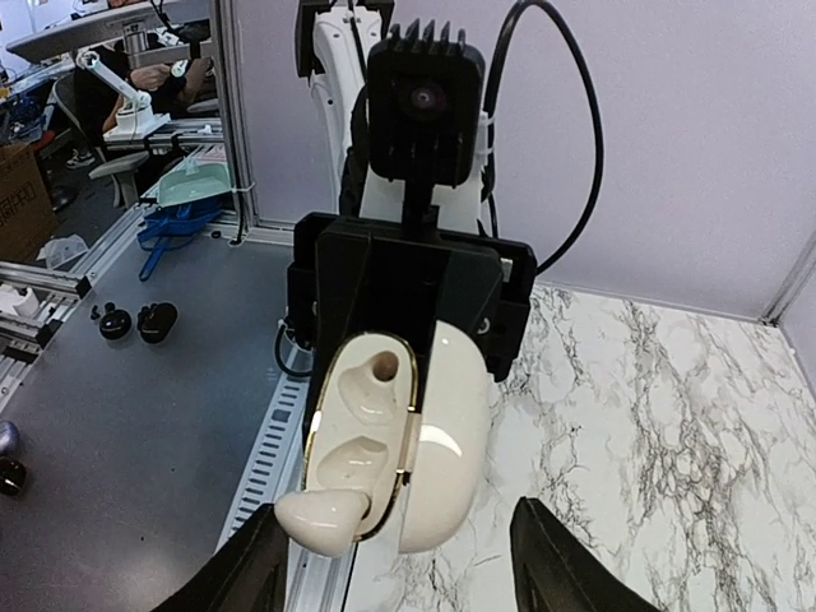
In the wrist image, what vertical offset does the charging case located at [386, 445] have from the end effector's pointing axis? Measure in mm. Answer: up by 15 mm
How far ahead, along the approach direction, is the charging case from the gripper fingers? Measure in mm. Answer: around 12 mm
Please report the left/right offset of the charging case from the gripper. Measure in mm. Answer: left by 3 mm
